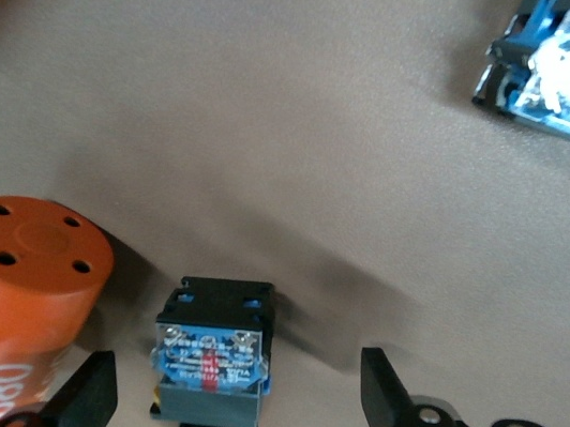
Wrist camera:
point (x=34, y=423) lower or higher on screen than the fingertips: lower
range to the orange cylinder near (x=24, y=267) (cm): 11
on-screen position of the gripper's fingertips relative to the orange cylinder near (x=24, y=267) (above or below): below
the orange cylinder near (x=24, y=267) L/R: left
